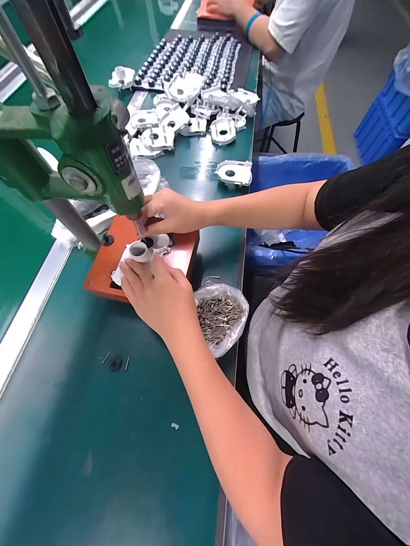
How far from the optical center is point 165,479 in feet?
0.892

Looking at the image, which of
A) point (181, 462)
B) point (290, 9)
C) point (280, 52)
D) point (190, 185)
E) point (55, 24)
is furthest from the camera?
point (280, 52)

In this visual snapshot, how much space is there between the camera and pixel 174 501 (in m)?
0.263

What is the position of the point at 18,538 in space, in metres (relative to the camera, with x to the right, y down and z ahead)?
(-0.225, 0.321, 0.247)

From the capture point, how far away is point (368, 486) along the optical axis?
15.7 cm

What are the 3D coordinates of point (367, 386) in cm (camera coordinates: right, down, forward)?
(15.1, 10.5, 19.0)

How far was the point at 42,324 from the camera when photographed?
36.0 centimetres

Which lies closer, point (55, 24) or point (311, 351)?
point (55, 24)

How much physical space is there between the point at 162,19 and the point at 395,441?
1.856 m

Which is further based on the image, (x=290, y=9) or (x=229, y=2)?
(x=229, y=2)

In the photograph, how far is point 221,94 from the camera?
62.6cm

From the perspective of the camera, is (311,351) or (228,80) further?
(228,80)

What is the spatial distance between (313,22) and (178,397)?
109.8 centimetres

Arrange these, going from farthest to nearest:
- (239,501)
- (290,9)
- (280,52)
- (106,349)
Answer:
(280,52), (290,9), (106,349), (239,501)

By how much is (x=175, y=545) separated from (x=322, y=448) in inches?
8.79

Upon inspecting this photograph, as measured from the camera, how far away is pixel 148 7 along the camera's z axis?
108.2cm

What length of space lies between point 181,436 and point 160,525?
9.1 centimetres

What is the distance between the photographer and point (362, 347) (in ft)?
0.662

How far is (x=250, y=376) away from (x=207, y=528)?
22.0 centimetres

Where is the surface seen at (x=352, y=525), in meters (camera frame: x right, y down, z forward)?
(0.130, 0.224, 0.181)

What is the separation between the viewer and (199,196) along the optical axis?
0.479 meters

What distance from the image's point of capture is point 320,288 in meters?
0.242

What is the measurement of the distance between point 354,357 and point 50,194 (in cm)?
37.5
